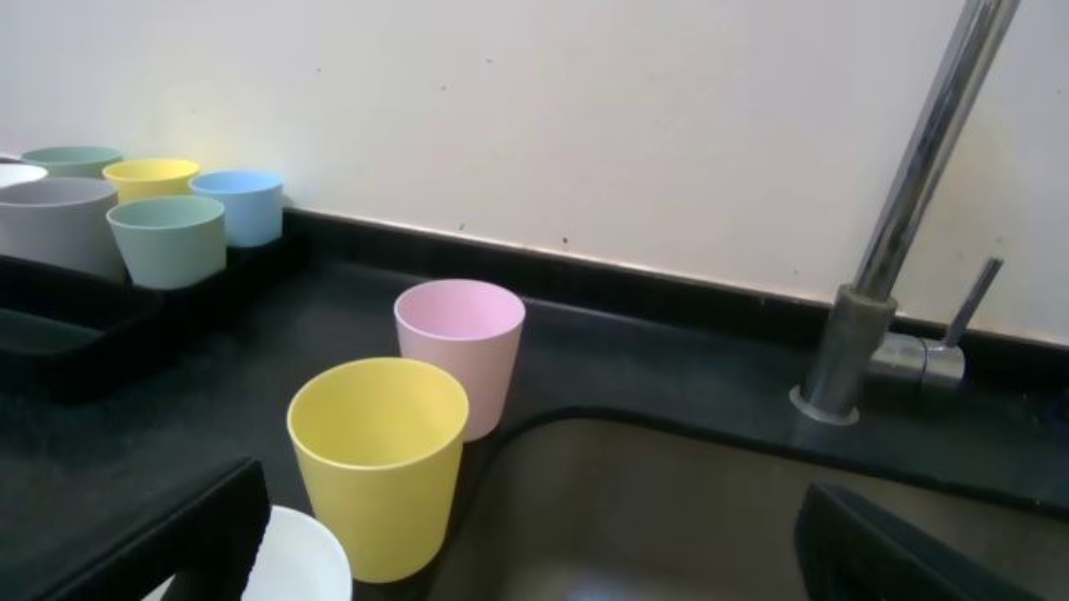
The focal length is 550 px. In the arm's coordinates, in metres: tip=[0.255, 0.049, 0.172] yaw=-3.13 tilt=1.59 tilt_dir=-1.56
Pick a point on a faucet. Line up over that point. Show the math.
Faucet: pixel (862, 349)
Where the gripper would land: below the image
Gap right in the image ≈ 0.225 m
Gap up in the image ≈ 0.243 m
Image right, in the arm's axes = (cos(yaw), sin(yaw)) = (cos(-3.13), sin(-3.13)) = (-1.000, -0.012)
Image up, in the arm's axes = (-sin(yaw), cos(yaw)) = (0.012, -1.000)
Move = gap right × image right + gap up × image up = 0.225 × (-1.000, -0.012) + 0.243 × (0.012, -1.000) = (-0.222, -0.246) m
New position = tip + move = (0.255, 0.049) + (-0.222, -0.246) = (0.033, -0.197) m
Distance to move = √((-0.222)² + (-0.246)²) = 0.331 m
Lined up before moving (within 0.02 m)? 0.331 ≥ 0.02, so no
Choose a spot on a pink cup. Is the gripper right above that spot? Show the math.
Pink cup: pixel (458, 316)
Where the gripper would land: below the image
Gap right in the image ≈ -0.046 m
Gap up in the image ≈ 0.243 m
Image right, in the arm's axes = (cos(yaw), sin(yaw)) = (cos(-3.13), sin(-3.13)) = (-1.000, -0.012)
Image up, in the arm's axes = (-sin(yaw), cos(yaw)) = (0.012, -1.000)
Move = gap right × image right + gap up × image up = -0.046 × (-1.000, -0.012) + 0.243 × (0.012, -1.000) = (0.049, -0.242) m
New position = tip + move = (0.255, 0.049) + (0.049, -0.242) = (0.304, -0.193) m
Distance to move = √(0.049² + (-0.242)²) = 0.247 m
Lined up (within 0.02 m)? 0.247 ≥ 0.02, so no
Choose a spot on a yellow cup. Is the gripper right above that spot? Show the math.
Yellow cup: pixel (376, 418)
Where the gripper would land: below the image
Gap right in the image ≈ -0.073 m
Gap up in the image ≈ 0.144 m
Image right, in the arm's axes = (cos(yaw), sin(yaw)) = (cos(-3.13), sin(-3.13)) = (-1.000, -0.012)
Image up, in the arm's axes = (-sin(yaw), cos(yaw)) = (0.012, -1.000)
Move = gap right × image right + gap up × image up = -0.073 × (-1.000, -0.012) + 0.144 × (0.012, -1.000) = (0.075, -0.143) m
New position = tip + move = (0.255, 0.049) + (0.075, -0.143) = (0.330, -0.094) m
Distance to move = √(0.075² + (-0.143)²) = 0.161 m
Lined up (within 0.02 m)? 0.161 ≥ 0.02, so no
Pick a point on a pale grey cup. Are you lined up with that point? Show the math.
Pale grey cup: pixel (169, 231)
Where the gripper would land: below the image
Gap right in the image ≈ -0.257 m
Gap up in the image ≈ 0.289 m
Image right, in the arm's axes = (cos(yaw), sin(yaw)) = (cos(-3.13), sin(-3.13)) = (-1.000, -0.012)
Image up, in the arm's axes = (-sin(yaw), cos(yaw)) = (0.012, -1.000)
Move = gap right × image right + gap up × image up = -0.257 × (-1.000, -0.012) + 0.289 × (0.012, -1.000) = (0.260, -0.286) m
New position = tip + move = (0.255, 0.049) + (0.260, -0.286) = (0.515, -0.237) m
Distance to move = √(0.260² + (-0.286)²) = 0.387 m
Lined up (within 0.02 m)? 0.387 ≥ 0.02, so no
